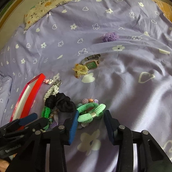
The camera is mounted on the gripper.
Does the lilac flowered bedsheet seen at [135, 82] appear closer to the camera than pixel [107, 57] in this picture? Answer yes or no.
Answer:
yes
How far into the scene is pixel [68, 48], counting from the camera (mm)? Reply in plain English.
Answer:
Pixel [68, 48] appears at a camera distance of 419 millimeters.
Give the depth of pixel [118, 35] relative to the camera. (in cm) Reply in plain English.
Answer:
Pixel [118, 35] lies at roughly 27 centimeters from the camera.
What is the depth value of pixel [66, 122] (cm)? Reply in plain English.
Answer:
In camera coordinates, pixel [66, 122] has a depth of 9 centimeters.
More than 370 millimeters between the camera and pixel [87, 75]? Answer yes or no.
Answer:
no
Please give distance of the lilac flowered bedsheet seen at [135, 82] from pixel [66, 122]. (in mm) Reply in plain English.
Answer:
distance from the lilac flowered bedsheet seen at [135, 82] to pixel [66, 122] is roughly 138 millimeters
